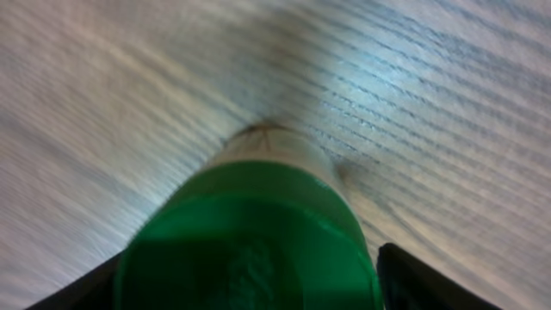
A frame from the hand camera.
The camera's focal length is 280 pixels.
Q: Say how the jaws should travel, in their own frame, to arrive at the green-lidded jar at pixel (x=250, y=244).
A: Head 0.005 meters to the left, 0.028 meters up and 0.025 meters back.
